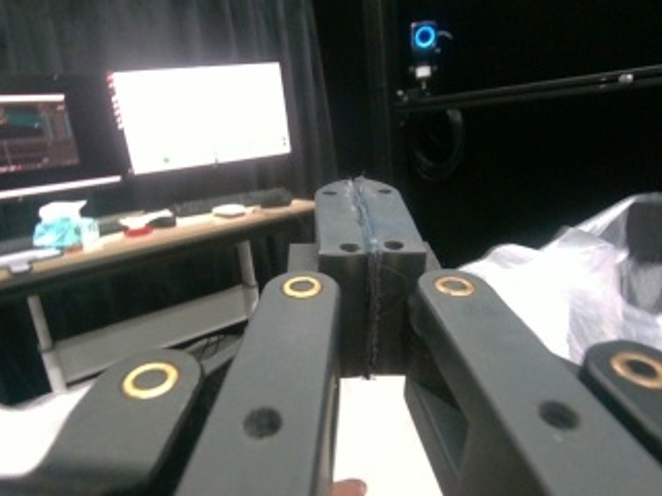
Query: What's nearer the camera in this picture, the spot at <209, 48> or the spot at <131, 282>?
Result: the spot at <131, 282>
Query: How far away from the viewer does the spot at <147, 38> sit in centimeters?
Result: about 175 cm
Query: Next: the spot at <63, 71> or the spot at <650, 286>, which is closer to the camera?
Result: the spot at <650, 286>
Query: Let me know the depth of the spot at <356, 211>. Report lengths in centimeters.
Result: about 11 cm
